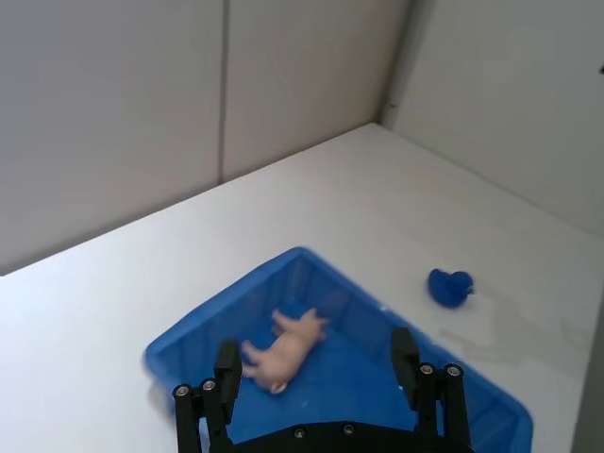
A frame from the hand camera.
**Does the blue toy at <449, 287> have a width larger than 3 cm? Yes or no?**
Yes

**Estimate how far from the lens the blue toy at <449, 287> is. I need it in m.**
0.426 m

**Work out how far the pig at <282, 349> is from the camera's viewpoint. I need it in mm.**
320 mm

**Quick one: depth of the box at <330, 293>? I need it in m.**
0.357 m

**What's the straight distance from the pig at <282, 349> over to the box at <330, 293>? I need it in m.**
0.071 m

